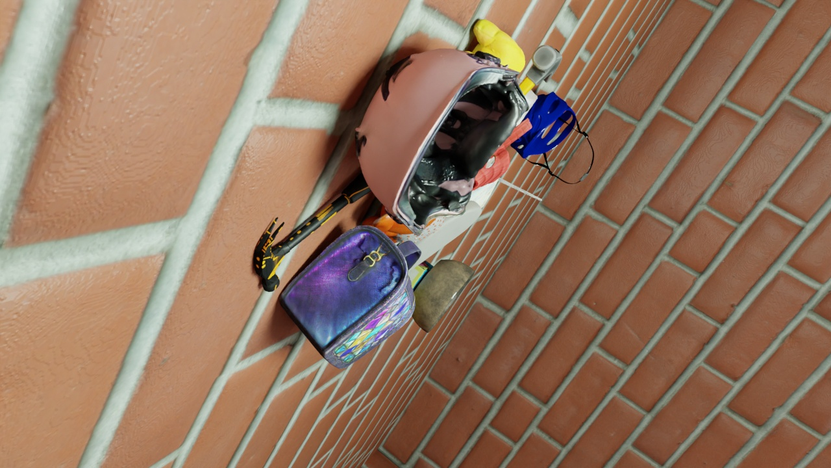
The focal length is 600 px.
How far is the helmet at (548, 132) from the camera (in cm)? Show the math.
Edges: (524, 117), (594, 160)
Real size ≈ 19.0 cm
Size in the image = √((594 - 524)² + (160 - 117)²) = 82 px
Depth = focal length · real size / size in the image = 600 · 19.0 / 82 = 139.0 cm
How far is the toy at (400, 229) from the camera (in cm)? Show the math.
Edges: (374, 209), (440, 225)
Real size ≈ 10.9 cm
Size in the image = √((440 - 374)² + (225 - 209)²) = 68 px
Depth = focal length · real size / size in the image = 600 · 10.9 / 68 = 96.2 cm
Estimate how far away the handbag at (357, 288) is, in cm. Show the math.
Edges: (305, 336), (415, 245)
Real size ≈ 22.3 cm
Size in the image = √((415 - 305)² + (336 - 245)²) = 143 px
Depth = focal length · real size / size in the image = 600 · 22.3 / 143 = 93.6 cm
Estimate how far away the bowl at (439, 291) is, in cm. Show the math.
Edges: (466, 264), (419, 327)
Real size ≈ 16.2 cm
Size in the image = √((466 - 419)² + (327 - 264)²) = 79 px
Depth = focal length · real size / size in the image = 600 · 16.2 / 79 = 123.0 cm
